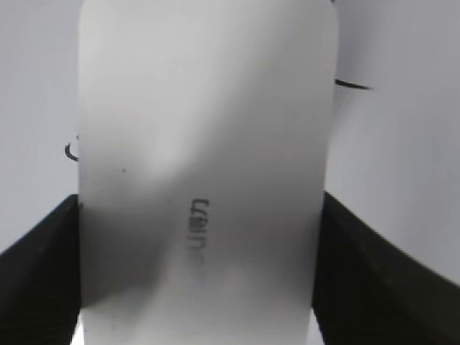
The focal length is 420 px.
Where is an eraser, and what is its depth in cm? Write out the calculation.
Position in the image: (202, 138)
Edge pixels: (79, 159), (325, 159)
Span in pixels = 325 - 79 = 246 px
True span ~ 6.0 cm
Depth = focal length * true span / span in pixels = 420 * 6.0 / 246 = 10.2 cm
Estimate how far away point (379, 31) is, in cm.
22.5
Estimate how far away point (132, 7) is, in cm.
9.8
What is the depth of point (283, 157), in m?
0.10
